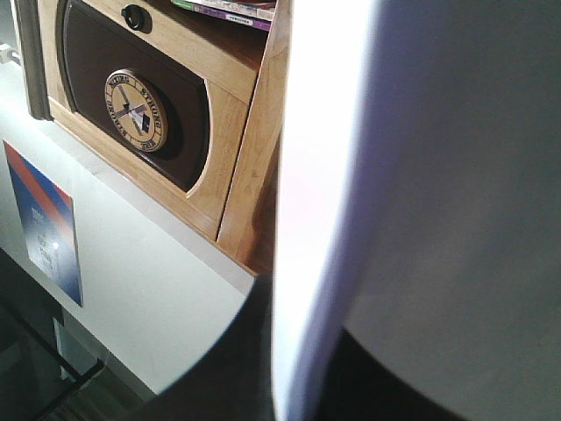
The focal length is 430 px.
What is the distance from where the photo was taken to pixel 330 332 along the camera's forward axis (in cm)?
8.5

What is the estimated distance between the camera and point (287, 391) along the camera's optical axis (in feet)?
0.333

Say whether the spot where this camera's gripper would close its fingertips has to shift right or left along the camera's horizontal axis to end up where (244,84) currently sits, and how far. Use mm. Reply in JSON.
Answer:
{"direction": "left", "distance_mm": 52}

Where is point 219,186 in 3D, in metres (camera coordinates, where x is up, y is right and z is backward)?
(0.013, -0.113, -0.818)

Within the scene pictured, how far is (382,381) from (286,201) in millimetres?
36

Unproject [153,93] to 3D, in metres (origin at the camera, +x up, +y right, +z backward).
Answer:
(0.183, -0.229, -0.791)

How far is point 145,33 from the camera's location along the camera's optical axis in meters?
0.731

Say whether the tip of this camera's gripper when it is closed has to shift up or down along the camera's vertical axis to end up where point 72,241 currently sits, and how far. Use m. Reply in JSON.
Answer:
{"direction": "down", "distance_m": 0.124}

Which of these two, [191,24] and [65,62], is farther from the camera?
[65,62]

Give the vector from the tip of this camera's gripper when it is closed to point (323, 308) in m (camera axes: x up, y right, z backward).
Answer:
(0.004, 0.010, 0.022)

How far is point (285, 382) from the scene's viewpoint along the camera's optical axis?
0.327 ft

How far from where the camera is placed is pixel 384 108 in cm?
22.2

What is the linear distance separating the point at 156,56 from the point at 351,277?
0.686 metres

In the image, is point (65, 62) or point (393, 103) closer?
point (393, 103)

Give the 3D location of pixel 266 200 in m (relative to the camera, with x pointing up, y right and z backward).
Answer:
(-0.013, -0.022, -0.764)

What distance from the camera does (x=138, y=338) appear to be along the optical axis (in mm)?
1459

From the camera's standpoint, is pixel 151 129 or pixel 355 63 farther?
pixel 151 129

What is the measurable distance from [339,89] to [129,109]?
0.860m

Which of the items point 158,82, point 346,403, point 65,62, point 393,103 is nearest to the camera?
point 346,403

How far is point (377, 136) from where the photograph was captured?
0.162 m

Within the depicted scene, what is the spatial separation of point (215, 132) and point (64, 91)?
448 millimetres

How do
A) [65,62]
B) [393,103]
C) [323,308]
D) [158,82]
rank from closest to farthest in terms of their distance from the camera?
[323,308], [393,103], [158,82], [65,62]

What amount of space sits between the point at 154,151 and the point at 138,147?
4.1 centimetres

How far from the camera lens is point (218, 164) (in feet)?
2.590

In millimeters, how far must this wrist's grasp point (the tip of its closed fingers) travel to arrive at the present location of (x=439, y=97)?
315

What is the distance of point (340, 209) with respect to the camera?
7.8cm

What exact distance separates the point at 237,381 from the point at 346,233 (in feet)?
0.145
